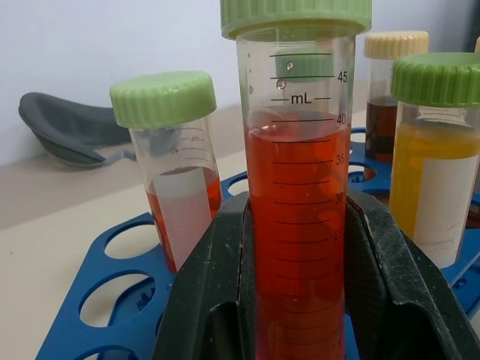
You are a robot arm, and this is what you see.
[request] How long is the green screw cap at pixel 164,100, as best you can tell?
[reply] 3.4 cm.
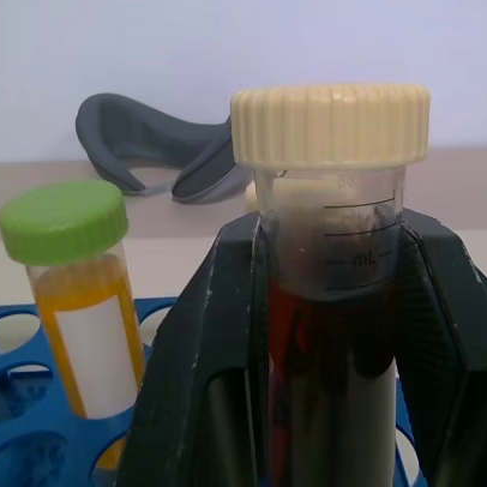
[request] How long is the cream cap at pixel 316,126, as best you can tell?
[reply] 3.1 cm.
